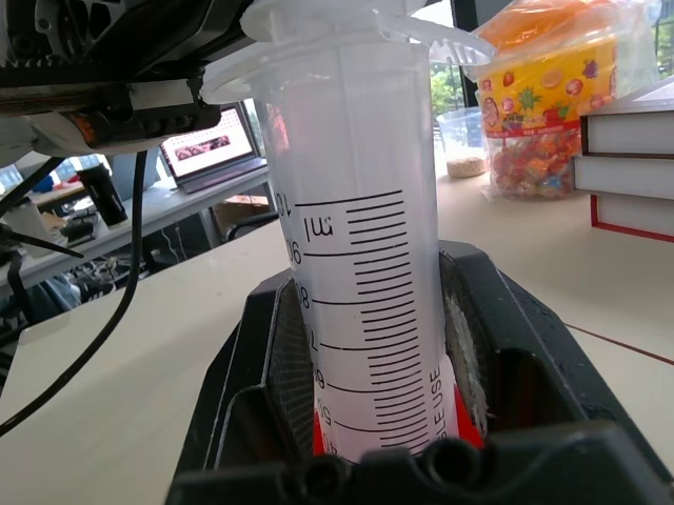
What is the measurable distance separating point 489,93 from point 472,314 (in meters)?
0.45

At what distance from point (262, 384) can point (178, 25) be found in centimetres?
7.9

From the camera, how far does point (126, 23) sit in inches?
3.93

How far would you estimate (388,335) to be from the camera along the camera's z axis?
0.08 meters

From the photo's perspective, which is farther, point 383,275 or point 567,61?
point 567,61

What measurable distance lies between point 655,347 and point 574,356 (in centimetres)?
21.8

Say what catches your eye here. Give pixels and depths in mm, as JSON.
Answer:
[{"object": "syringe", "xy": [369, 274], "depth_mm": 77}]

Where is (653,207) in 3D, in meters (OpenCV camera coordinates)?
(0.256, -0.035, 0.324)

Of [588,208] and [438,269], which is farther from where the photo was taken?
[588,208]

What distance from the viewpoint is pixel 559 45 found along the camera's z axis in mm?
389

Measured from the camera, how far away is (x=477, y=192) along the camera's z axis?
0.54 m

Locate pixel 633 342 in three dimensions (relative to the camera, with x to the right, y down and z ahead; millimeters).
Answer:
(171, 51, 231)

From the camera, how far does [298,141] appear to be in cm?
7.3

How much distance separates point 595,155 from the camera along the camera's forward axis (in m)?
0.33

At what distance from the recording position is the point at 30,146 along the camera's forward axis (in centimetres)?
16.2

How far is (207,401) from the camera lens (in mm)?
63

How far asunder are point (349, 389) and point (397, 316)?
2.0 cm
